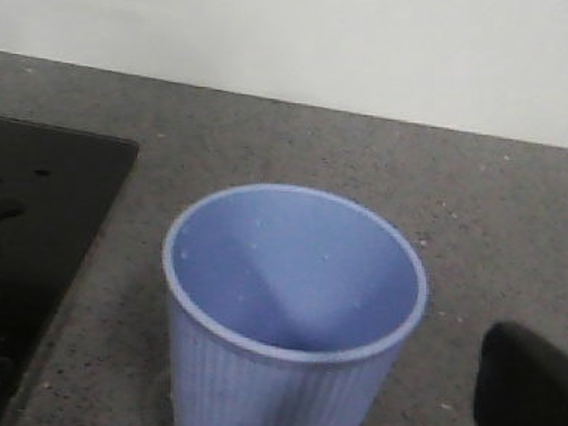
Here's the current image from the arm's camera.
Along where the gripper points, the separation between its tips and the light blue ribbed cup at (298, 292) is 5.6 inches.
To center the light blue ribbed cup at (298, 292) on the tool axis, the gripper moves 0.7 inches to the right and 2.6 inches down.
